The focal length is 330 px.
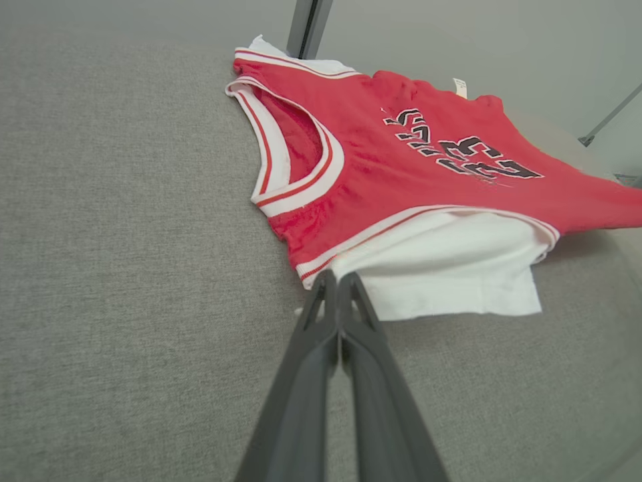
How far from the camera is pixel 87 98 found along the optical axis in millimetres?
255

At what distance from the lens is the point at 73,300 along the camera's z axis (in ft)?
0.553

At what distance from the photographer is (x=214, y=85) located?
0.314 m

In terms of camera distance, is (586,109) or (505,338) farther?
(586,109)

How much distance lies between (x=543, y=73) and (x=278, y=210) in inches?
37.84

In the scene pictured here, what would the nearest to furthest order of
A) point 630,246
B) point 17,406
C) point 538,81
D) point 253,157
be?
point 17,406 → point 253,157 → point 630,246 → point 538,81

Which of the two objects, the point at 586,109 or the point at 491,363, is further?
the point at 586,109

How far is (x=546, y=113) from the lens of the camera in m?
0.939

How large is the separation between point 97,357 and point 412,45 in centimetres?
80.0

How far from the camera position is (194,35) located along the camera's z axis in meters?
0.628

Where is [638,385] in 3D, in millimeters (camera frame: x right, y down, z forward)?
(287, 131, 257)

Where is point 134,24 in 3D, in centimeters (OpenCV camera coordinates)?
(-32.7, -37.9, 59.3)

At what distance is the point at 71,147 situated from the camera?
222 mm

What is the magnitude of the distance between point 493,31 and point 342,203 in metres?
0.747

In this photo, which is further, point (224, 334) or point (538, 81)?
point (538, 81)

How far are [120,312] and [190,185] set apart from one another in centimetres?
9.5

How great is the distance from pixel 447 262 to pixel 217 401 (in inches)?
5.15

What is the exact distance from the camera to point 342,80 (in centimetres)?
37.9

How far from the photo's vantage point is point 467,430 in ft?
0.630

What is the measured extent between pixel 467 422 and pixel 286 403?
189 mm

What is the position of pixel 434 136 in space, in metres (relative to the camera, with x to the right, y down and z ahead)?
(0.127, -0.116, 0.360)

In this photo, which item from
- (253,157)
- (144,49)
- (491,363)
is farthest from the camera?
(144,49)

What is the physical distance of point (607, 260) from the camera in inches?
13.95
